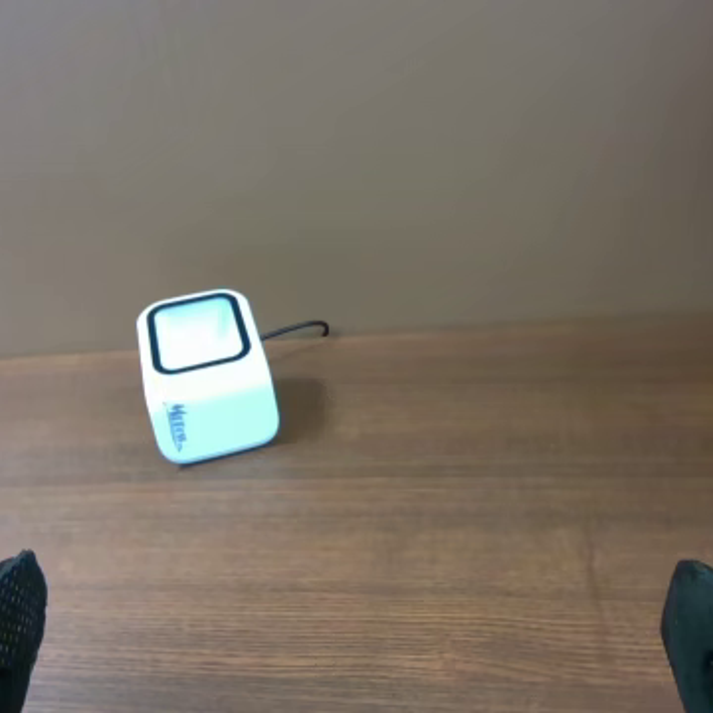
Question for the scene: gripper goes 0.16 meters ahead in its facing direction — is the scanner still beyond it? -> Yes.
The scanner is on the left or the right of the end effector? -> Left.
